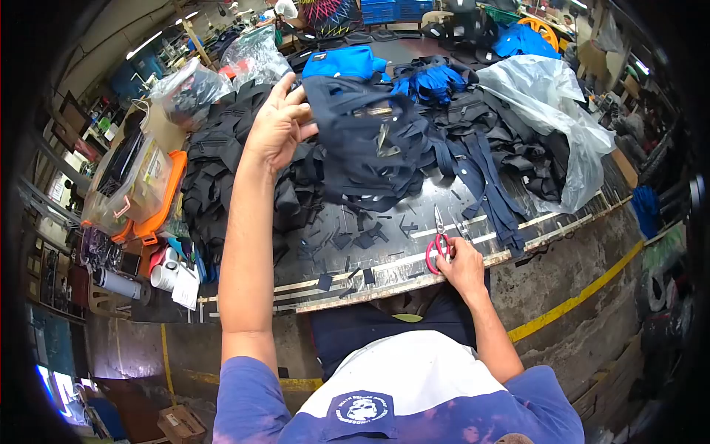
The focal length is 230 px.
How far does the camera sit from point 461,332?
1.691 feet

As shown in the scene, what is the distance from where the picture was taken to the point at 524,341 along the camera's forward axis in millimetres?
945

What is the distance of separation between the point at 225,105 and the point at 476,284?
0.911m

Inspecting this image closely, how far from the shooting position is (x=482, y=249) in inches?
20.78

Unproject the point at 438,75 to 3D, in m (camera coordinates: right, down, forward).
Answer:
(0.291, -0.568, 0.642)

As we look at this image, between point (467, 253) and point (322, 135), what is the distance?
36.9cm

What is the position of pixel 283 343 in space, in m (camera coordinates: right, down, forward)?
(-0.452, 0.675, 1.192)

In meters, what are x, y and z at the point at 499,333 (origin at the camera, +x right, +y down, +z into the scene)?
(0.285, 0.206, 0.362)

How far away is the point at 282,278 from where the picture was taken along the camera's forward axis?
57.5 cm

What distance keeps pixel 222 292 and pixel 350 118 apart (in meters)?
0.328

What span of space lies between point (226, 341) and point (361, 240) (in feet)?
1.329

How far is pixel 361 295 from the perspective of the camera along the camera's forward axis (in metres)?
0.531

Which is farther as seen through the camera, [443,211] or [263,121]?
[443,211]

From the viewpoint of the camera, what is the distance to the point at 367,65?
0.641m

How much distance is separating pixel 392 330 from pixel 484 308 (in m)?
0.260

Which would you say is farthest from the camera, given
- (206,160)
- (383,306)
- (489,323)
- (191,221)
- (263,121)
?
(383,306)

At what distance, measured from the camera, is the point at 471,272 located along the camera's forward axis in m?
0.431

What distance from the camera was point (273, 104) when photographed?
270mm

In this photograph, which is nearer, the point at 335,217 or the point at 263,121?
the point at 263,121

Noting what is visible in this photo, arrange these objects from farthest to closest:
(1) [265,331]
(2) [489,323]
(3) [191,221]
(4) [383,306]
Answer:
(4) [383,306], (3) [191,221], (2) [489,323], (1) [265,331]

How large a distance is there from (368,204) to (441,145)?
0.304 metres

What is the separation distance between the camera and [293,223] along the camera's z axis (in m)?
0.587
